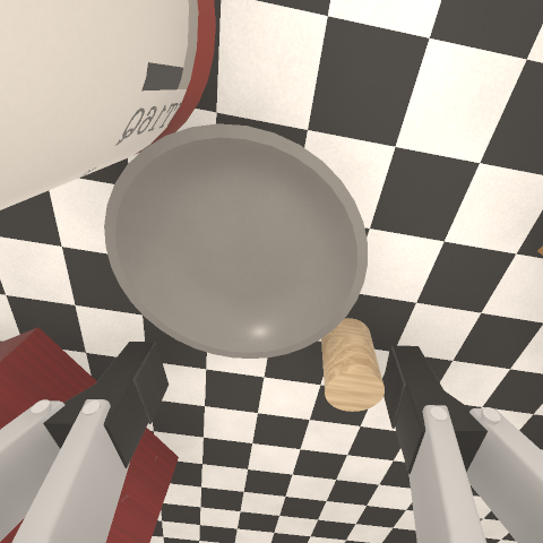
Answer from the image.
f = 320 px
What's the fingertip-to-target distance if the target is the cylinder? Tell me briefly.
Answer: Looks like 3.7 centimetres.
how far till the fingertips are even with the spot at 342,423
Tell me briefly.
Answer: I'd say 0.7 centimetres.
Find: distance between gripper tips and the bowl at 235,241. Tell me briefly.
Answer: Looks like 5.4 centimetres.
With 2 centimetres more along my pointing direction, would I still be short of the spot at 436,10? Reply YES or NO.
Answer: NO.
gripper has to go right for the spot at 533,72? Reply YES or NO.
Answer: YES.
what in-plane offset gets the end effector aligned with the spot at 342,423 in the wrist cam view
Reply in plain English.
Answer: 3.1 centimetres to the right and 4.7 centimetres down, then it's aligned.
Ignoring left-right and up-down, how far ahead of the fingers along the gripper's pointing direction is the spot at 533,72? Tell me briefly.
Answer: The spot at 533,72: 0.8 centimetres.
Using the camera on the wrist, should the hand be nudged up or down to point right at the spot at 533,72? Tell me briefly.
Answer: Needs to go up.
